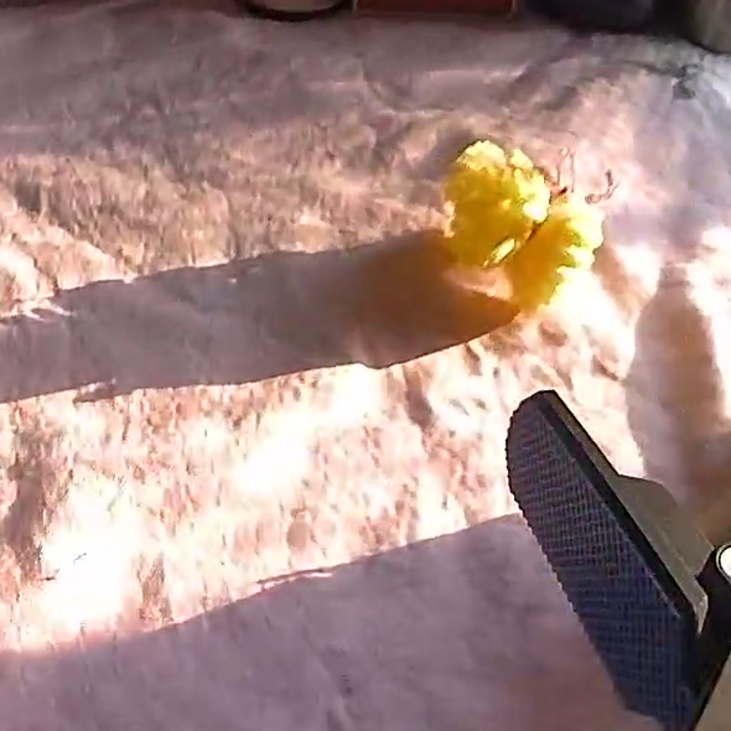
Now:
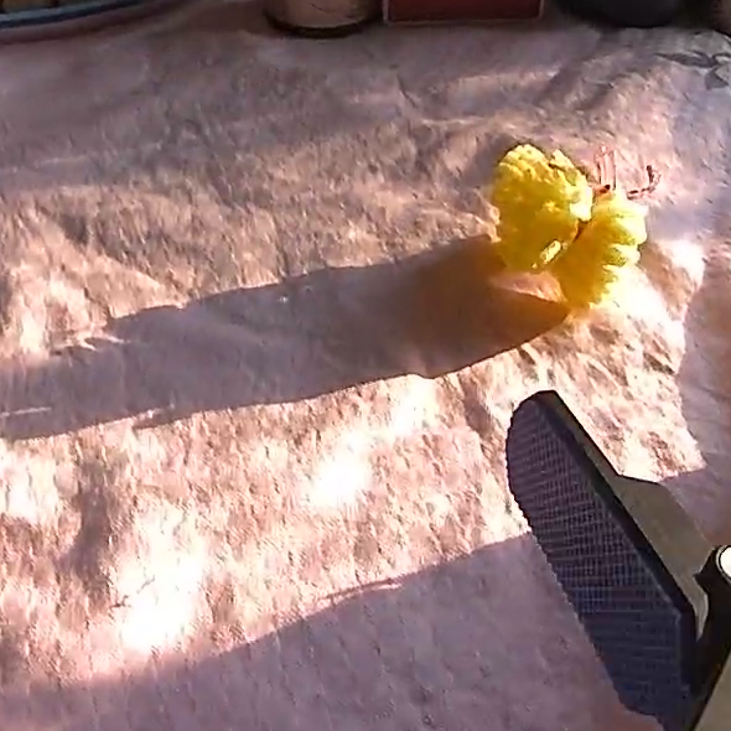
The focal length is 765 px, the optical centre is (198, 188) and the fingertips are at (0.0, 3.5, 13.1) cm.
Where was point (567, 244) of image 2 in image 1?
[521, 244]
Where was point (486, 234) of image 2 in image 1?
[439, 228]
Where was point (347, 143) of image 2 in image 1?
[306, 128]
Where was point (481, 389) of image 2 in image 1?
[425, 383]
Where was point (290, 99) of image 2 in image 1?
[252, 81]
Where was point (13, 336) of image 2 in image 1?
out of view
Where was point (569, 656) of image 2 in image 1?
[495, 654]
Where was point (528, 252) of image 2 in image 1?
[481, 249]
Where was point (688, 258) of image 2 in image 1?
[642, 266]
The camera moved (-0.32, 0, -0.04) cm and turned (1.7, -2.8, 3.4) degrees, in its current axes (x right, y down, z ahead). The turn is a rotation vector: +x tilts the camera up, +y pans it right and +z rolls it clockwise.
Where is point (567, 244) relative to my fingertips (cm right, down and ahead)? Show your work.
Same point in image 1: (521, 244)
Lens distortion: too large to triangulate
Depth by eye: about 21.4 cm
Right of the camera: about 11.3 cm
Down from the camera: about 1.7 cm
Offset = (right, down, depth) - fingertips = (11.3, 1.7, 21.4) - (0.0, 3.5, 13.1) = (11.3, -1.8, 8.3) cm
Between the fingers? no
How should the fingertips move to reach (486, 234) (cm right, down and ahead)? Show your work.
Same point in image 1: (439, 228)
Lens distortion: too large to triangulate
Depth by eye: about 26.1 cm
Right of the camera: about 10.3 cm
Down from the camera: about 1.7 cm
Offset = (right, down, depth) - fingertips = (10.3, 1.7, 26.1) - (0.0, 3.5, 13.1) = (10.3, -1.8, 13.0) cm
Between the fingers? no
